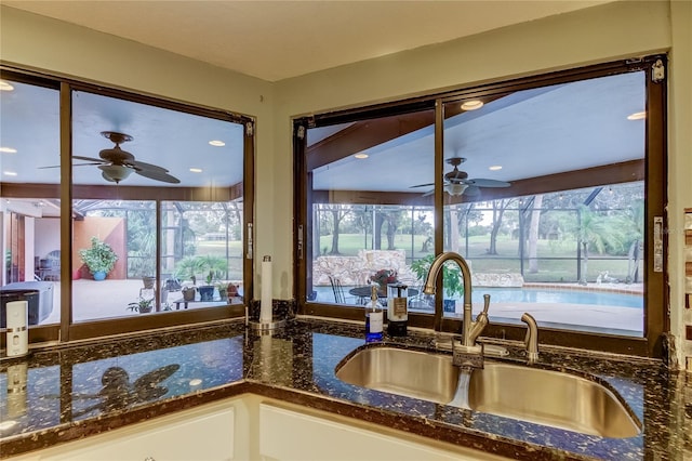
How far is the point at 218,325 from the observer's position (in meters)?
1.93

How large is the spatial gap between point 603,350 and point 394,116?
1286 millimetres

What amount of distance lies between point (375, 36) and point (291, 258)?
44.3 inches

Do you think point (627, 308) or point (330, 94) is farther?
point (330, 94)

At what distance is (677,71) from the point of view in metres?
1.30

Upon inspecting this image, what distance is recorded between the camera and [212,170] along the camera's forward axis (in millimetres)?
2025

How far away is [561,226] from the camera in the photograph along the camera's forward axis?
1593 millimetres

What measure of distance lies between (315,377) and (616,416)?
867 millimetres

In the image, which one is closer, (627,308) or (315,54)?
(627,308)

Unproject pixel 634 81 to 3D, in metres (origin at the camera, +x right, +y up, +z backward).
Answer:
(1.03, 0.53, -1.41)

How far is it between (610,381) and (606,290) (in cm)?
43

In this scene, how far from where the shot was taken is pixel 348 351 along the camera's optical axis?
152 centimetres

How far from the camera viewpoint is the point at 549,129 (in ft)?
5.26

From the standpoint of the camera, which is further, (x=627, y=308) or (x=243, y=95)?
(x=243, y=95)

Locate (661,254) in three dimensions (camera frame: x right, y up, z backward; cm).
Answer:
(108, -8, -134)

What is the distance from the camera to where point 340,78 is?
1903 mm

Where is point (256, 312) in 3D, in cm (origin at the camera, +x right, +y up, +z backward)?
(-46, -42, -202)

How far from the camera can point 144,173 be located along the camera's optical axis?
71.2 inches

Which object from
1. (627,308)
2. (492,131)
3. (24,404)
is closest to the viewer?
(24,404)

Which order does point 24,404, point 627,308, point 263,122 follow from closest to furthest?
1. point 24,404
2. point 627,308
3. point 263,122

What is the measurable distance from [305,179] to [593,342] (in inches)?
58.1

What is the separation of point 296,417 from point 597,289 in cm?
122

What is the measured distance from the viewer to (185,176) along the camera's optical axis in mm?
1948
